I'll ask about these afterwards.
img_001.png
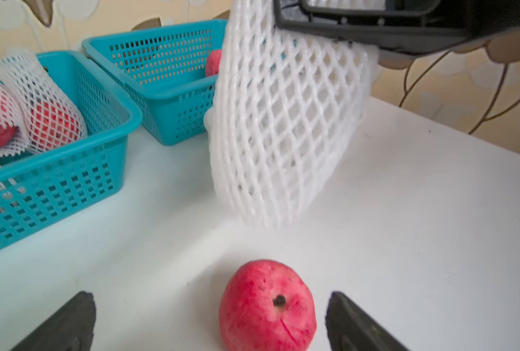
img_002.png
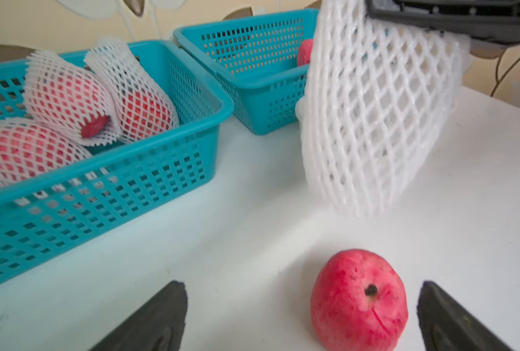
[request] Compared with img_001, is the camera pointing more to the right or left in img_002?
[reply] Left
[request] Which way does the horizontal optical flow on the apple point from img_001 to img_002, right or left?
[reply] Right
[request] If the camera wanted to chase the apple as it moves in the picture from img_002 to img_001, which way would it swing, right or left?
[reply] Left
